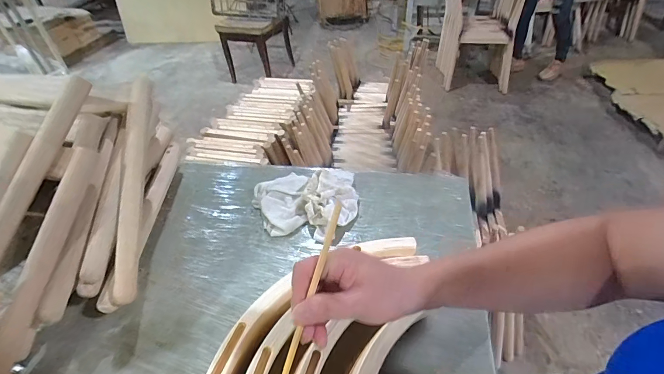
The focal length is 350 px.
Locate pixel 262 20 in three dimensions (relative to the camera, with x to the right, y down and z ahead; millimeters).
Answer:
(-522, -1259, 2659)

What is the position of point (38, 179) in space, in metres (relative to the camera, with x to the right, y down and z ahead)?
(-0.483, -0.013, 0.581)

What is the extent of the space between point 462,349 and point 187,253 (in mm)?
517

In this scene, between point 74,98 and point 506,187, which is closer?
point 74,98

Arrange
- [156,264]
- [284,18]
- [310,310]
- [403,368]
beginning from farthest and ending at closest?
1. [284,18]
2. [156,264]
3. [403,368]
4. [310,310]

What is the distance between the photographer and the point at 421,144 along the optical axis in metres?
1.129

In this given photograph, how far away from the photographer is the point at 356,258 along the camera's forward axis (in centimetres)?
30.1

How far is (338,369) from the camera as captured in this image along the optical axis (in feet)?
1.578

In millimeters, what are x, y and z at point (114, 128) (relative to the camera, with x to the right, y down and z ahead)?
(-438, -117, 709)

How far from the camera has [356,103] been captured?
6.154 ft

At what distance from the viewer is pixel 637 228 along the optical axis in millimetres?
319

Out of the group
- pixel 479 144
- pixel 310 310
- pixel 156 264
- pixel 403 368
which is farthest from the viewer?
pixel 479 144

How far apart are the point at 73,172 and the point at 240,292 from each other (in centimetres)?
34.1

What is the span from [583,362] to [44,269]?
61.19 inches

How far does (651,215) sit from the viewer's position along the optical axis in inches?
12.50

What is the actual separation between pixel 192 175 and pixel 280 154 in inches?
30.37

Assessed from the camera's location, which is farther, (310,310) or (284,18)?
(284,18)

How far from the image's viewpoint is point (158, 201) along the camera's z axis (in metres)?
0.731

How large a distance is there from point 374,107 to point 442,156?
0.751m

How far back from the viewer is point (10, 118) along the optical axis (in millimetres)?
678

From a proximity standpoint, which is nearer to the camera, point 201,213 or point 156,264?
point 156,264

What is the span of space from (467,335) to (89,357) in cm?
58.5

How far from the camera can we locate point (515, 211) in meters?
1.639
